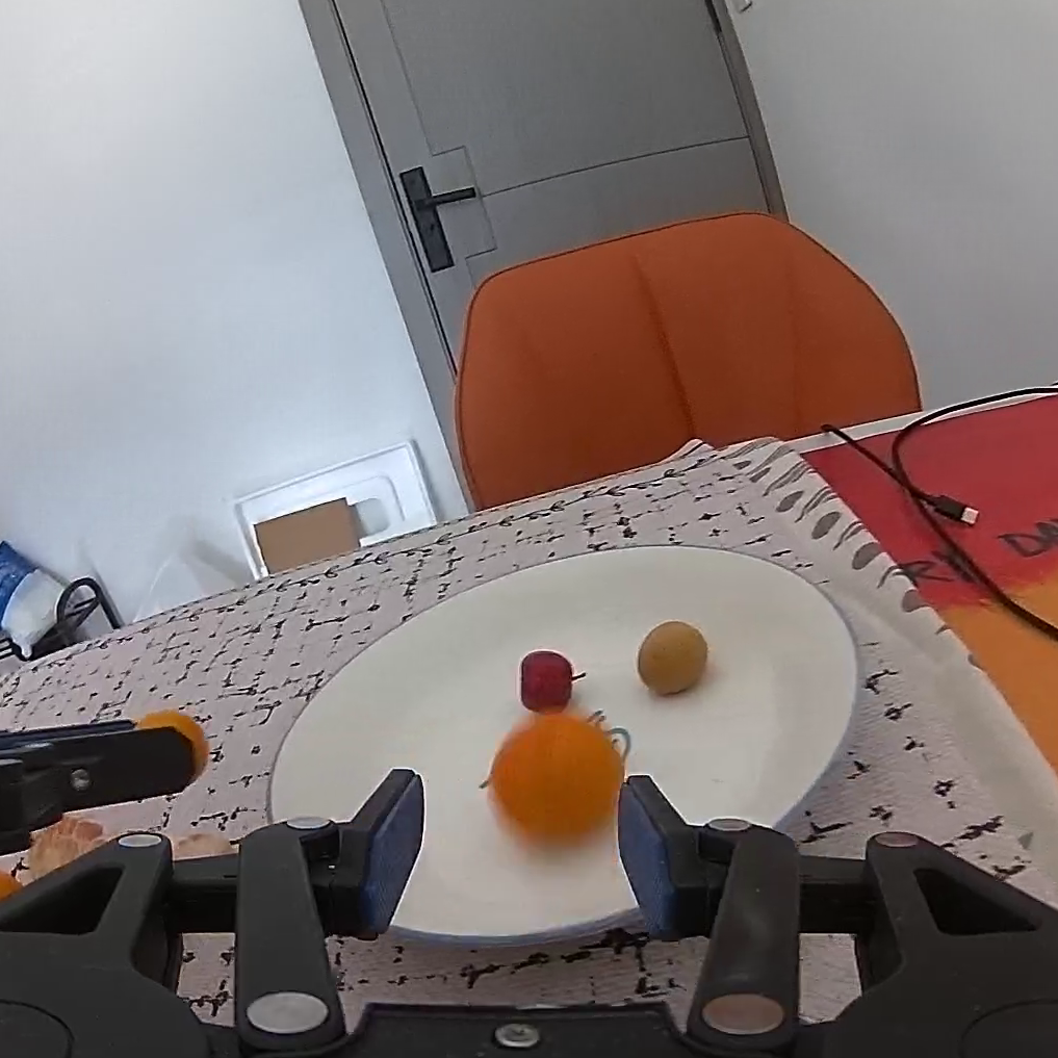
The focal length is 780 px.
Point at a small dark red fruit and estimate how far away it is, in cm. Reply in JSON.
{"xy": [543, 678], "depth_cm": 29.2}
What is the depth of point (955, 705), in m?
0.23
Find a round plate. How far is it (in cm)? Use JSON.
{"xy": [753, 581], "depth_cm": 28.7}
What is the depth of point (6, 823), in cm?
12.6
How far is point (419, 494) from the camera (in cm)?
173.0
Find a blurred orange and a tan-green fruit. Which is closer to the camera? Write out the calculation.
Blurred orange: pixel (555, 776), depth ≈ 23.0 cm
Tan-green fruit: pixel (671, 655), depth ≈ 27.8 cm
Depths: 23.0 < 27.8
Closer to the camera: blurred orange
